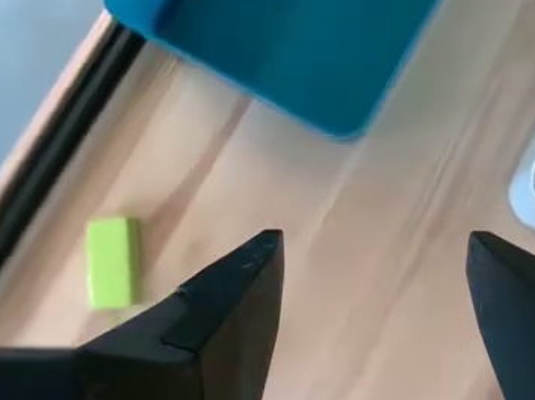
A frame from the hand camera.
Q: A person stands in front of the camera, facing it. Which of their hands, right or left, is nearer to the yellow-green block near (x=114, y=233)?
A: right
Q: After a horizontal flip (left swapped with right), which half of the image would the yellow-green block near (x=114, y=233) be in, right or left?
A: right
